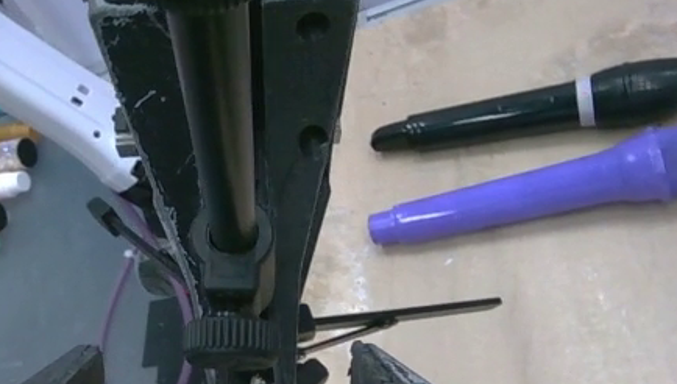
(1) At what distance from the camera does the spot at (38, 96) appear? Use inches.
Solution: 17.6 inches
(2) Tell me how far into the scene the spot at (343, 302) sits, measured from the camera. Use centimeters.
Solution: 55.0 centimeters
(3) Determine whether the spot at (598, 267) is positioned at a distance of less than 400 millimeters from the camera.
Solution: No
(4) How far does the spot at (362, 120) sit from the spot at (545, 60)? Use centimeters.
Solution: 16.1 centimeters
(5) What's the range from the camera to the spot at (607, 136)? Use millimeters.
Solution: 544 millimeters
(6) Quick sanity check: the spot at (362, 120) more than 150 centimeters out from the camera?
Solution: No
